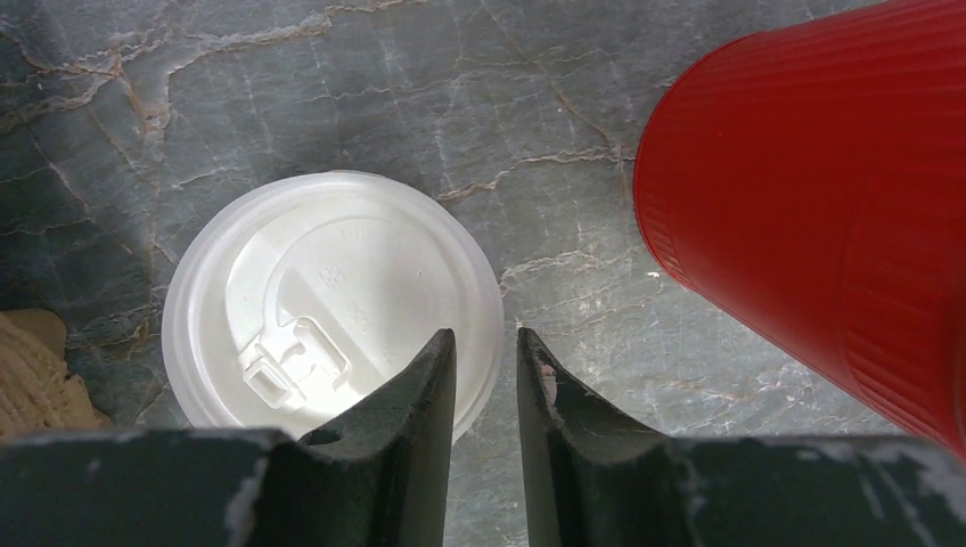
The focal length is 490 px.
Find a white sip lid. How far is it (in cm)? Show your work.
Position in the image: (333, 267)
Edges: (166, 302), (502, 307)
Size in pixels = √((502 − 166)² + (307 − 302)²) = 336 px
Physical size ≈ 10.8 cm
Depth = focal length × physical size / size in pixels = 490 × 10.8 / 336 = 15.8 cm
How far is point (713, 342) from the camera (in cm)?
21.9
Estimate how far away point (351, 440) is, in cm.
7.1
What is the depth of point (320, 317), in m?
0.165
